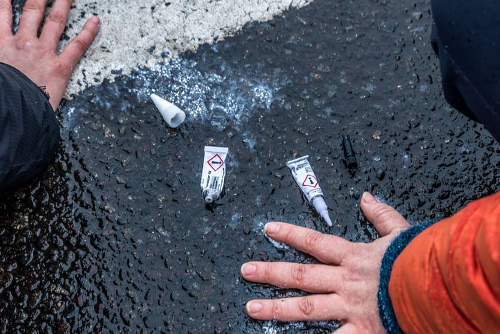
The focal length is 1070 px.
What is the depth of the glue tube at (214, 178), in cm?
101.4
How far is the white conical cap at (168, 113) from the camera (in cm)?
102.8
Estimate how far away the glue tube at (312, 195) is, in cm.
101.3
